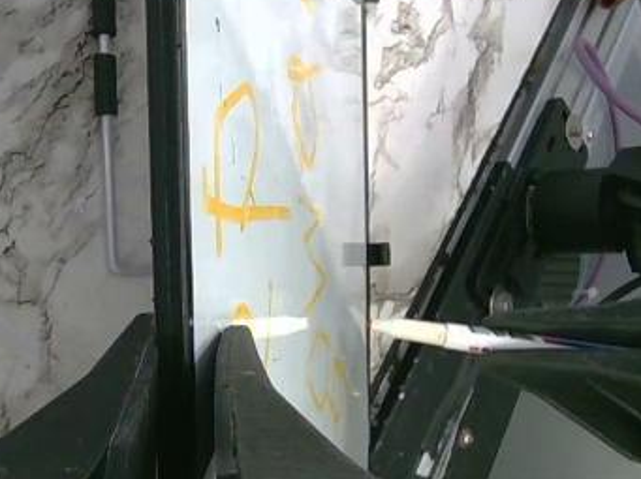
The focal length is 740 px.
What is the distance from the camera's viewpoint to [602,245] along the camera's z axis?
551 mm

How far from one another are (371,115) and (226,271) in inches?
12.90

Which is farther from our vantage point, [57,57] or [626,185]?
[626,185]

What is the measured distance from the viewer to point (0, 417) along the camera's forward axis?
0.912 feet

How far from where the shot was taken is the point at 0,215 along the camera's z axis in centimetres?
27.9

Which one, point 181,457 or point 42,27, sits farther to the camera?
point 42,27

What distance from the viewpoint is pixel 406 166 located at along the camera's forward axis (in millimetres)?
483

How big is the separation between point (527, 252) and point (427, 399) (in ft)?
0.489

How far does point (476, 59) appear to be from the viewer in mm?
546

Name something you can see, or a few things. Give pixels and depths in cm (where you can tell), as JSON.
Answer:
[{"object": "thin wire bracket", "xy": [108, 130]}, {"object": "whiteboard", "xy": [267, 0], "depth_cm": 18.6}]

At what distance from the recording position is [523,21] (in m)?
0.598

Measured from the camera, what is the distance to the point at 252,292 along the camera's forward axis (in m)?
0.165

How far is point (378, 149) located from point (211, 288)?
33.7cm

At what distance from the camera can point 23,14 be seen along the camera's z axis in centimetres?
28.7

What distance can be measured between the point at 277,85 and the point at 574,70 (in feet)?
1.727

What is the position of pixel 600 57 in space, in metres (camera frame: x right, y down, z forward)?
(0.246, -0.162, 0.696)

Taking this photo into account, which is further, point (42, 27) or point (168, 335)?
point (42, 27)

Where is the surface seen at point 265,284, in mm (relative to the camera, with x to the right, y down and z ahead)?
(-14, 11, 178)
